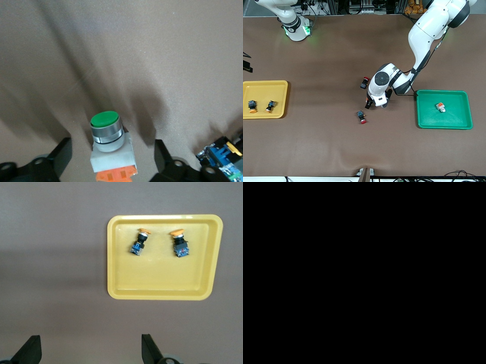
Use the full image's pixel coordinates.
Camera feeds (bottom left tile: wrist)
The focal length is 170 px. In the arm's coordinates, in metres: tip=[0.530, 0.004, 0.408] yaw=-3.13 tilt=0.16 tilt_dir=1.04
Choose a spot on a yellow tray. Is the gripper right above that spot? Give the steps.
Yellow tray: at (159, 294)
Going straight down, the gripper lands at: (108, 262)
Offset right in the picture ≈ 0.167 m
Offset up in the picture ≈ -0.104 m
Picture right, in the arm's axes = (cos(yaw), sin(yaw)) = (cos(-3.13), sin(-3.13)) = (-1.000, -0.012)
Picture up, in the arm's axes = (-sin(yaw), cos(yaw)) = (0.012, -1.000)
Move = offset right × picture right + offset up × picture up = 0.167 × (-1.000, -0.012) + (-0.104) × (0.012, -1.000) = (-0.168, 0.102) m
Goal = tip + move = (0.530, 0.004) + (-0.168, 0.102) = (0.362, 0.106) m
Distance to move = √((-0.168)² + 0.102²) = 0.197 m
Lined up (within 0.02 m)? 0.197 ≥ 0.02, so no
